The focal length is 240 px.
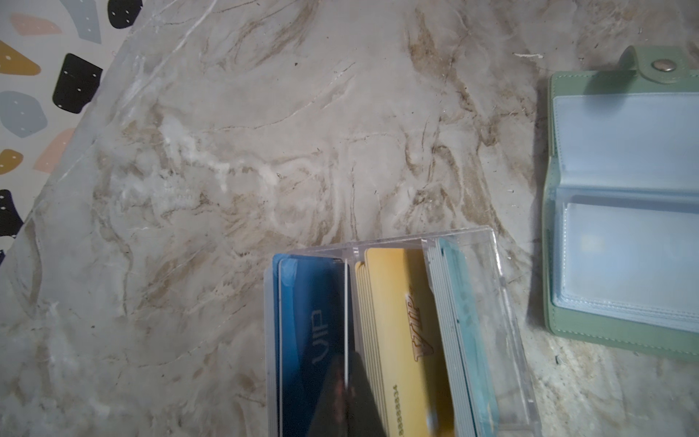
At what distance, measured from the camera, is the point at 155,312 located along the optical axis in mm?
201

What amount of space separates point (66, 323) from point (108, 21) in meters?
0.30

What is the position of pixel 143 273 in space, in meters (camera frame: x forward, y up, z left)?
(0.210, -0.035, 0.171)

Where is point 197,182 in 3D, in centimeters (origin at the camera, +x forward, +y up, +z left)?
(21.7, 3.9, 12.9)

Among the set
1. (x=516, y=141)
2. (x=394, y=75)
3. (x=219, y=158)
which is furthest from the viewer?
(x=219, y=158)

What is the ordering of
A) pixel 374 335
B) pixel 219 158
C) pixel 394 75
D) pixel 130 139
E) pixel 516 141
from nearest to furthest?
pixel 374 335 → pixel 516 141 → pixel 394 75 → pixel 219 158 → pixel 130 139

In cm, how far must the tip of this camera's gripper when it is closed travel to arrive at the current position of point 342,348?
2.7

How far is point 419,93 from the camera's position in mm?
189

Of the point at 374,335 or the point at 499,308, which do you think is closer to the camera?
the point at 374,335

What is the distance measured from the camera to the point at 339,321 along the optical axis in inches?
4.85

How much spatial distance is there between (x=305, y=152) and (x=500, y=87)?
0.493 feet

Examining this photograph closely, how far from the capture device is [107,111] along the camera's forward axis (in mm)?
256

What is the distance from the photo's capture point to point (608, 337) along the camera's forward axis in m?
0.13

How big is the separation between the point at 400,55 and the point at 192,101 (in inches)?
7.66

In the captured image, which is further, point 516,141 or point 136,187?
point 136,187

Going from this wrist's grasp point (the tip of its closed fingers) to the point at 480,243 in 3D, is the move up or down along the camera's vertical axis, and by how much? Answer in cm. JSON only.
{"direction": "up", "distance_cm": 4.2}

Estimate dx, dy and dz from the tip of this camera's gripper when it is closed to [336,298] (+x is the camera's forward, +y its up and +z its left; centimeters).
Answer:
(3.0, 1.8, 0.3)

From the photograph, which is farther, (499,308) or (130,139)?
(130,139)

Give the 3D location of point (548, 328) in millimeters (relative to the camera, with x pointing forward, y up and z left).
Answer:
(137, -51, -114)

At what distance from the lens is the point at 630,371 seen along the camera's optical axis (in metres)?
0.13

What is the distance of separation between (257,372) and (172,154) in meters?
0.19

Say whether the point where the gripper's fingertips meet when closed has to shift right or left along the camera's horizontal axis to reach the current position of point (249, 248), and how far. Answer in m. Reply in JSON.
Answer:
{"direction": "left", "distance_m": 0.074}

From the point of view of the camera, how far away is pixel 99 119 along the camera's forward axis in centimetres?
25.6

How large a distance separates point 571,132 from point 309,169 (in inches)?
6.88

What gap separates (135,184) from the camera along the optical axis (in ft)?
0.76

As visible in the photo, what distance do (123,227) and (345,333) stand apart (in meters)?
0.23

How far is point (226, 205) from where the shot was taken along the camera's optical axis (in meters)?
0.21
